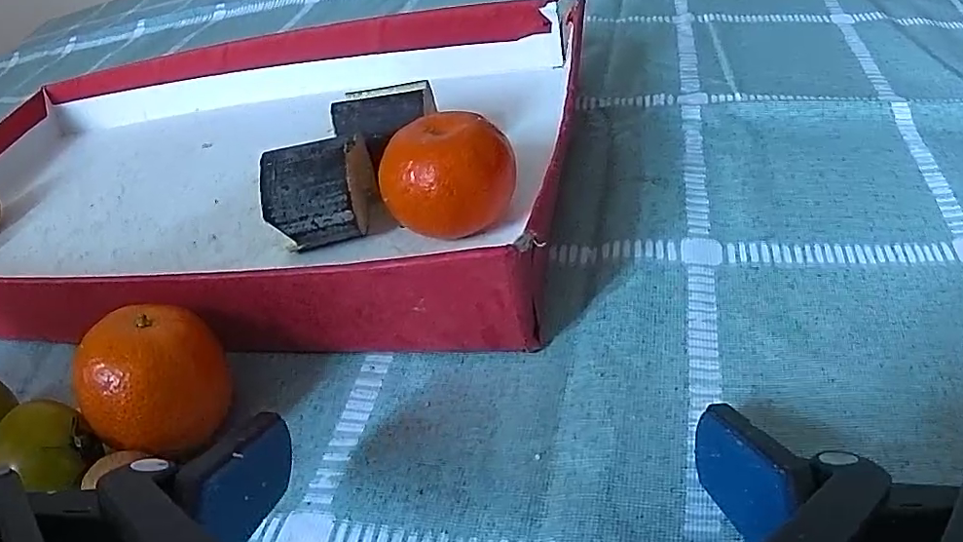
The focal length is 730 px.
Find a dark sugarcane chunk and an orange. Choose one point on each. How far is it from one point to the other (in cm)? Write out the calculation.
Dark sugarcane chunk: at (319, 186), depth ~ 22.7 cm
Orange: at (450, 169), depth ~ 21.9 cm
Gap in the image plane ~ 4.2 cm
Depth gap = 22.7 - 21.9 = 0.8 cm
Total distance = sqrt(gap in the image plane**2 + depth gap**2) = sqrt(4.2**2 + 0.8**2) = 4.3 cm
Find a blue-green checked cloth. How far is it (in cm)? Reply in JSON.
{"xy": [871, 200], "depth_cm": 22.2}
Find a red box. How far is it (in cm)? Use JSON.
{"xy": [109, 169], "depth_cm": 32.8}
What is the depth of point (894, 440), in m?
0.15
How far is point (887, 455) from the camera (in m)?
0.14
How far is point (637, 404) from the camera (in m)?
0.17
